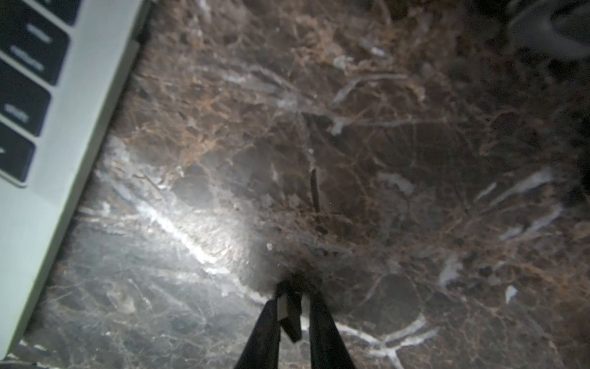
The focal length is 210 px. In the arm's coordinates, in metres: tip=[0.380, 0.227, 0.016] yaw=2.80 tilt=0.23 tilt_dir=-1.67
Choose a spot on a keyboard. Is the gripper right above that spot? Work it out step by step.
Keyboard: at (68, 42)
Spot straight below the gripper: (293, 307)
Gap right in the image ≈ -0.070 m
Gap up in the image ≈ 0.097 m
Image right, in the arm's axes = (cos(yaw), sin(yaw)) = (cos(2.80), sin(2.80)) = (-0.942, 0.335)
Image up, in the arm's axes = (-sin(yaw), cos(yaw)) = (-0.335, -0.942)
Move = gap right × image right + gap up × image up = -0.070 × (-0.942, 0.335) + 0.097 × (-0.335, -0.942) = (0.033, -0.115) m
Target = tip + move = (0.380, 0.227) + (0.033, -0.115) = (0.413, 0.112) m
Distance to move = √(0.033² + (-0.115)²) = 0.120 m
Lined up (within 0.02 m)? 0.120 ≥ 0.02, so no
